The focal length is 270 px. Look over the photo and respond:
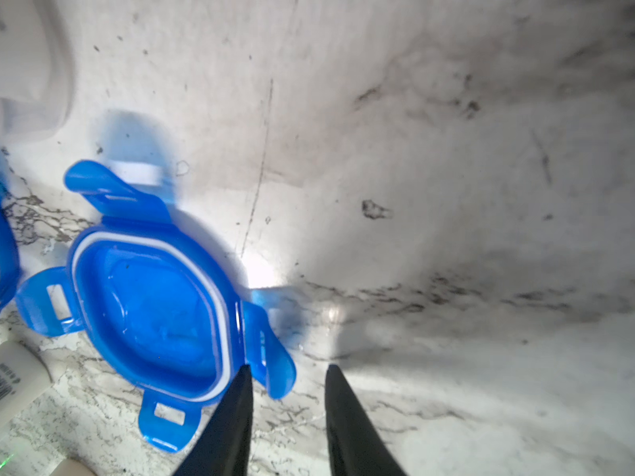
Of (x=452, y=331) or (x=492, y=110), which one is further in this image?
(x=452, y=331)

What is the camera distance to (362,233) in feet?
0.268

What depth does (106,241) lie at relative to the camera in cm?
9.2

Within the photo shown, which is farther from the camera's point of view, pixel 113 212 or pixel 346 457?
pixel 113 212

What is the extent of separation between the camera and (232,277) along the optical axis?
0.097 metres

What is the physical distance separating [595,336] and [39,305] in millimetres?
214

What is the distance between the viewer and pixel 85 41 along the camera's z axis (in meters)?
0.074

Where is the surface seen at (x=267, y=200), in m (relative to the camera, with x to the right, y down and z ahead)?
(-0.016, -0.011, 0.083)

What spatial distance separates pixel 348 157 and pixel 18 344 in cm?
22.8

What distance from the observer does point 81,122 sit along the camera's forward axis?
8.4 centimetres

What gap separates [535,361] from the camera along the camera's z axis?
0.086 meters

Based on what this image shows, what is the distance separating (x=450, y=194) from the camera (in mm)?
73

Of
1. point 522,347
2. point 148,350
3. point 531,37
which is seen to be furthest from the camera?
point 148,350

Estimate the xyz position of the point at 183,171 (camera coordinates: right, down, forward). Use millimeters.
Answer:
(-45, -21, 84)

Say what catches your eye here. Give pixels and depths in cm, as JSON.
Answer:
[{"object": "blue four-tab clip lid", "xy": [150, 308], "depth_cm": 10.7}]

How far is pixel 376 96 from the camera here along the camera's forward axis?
6.8 centimetres

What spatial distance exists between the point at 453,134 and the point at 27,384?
249 mm

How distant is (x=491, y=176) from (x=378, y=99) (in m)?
0.033
